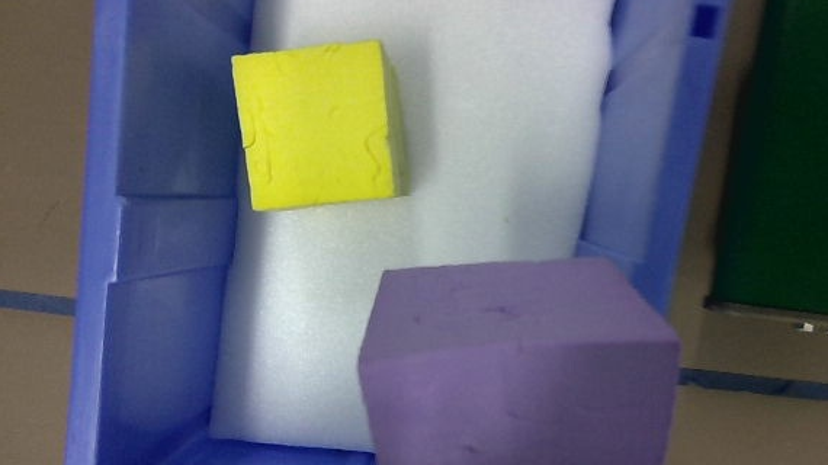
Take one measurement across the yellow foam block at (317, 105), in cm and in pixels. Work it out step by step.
Actual size: about 6.0 cm
Opposite edges: (310, 48), (329, 202)
Apparent size = sqrt((329 - 310)^2 + (202 - 48)^2) = 155 px
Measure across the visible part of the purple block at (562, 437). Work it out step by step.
Actual size: about 5.4 cm
Opposite edges: (374, 437), (666, 437)
Apparent size = 666 - 374 = 292 px
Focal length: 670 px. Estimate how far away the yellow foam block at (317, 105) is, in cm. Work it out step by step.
Depth = focal length * actual size / apparent size = 670 * 6.0 / 155 = 25.9 cm
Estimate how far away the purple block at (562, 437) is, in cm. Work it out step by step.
Depth = focal length * actual size / apparent size = 670 * 5.4 / 292 = 12.4 cm
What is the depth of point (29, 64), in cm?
34.9
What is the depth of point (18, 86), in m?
0.350
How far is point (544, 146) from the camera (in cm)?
32.3
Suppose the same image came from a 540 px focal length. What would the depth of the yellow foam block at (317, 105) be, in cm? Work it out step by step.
Depth = focal length * actual size / apparent size = 540 * 6.0 / 155 = 20.9 cm
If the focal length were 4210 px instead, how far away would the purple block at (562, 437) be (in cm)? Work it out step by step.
Depth = focal length * actual size / apparent size = 4210 * 5.4 / 292 = 77.9 cm
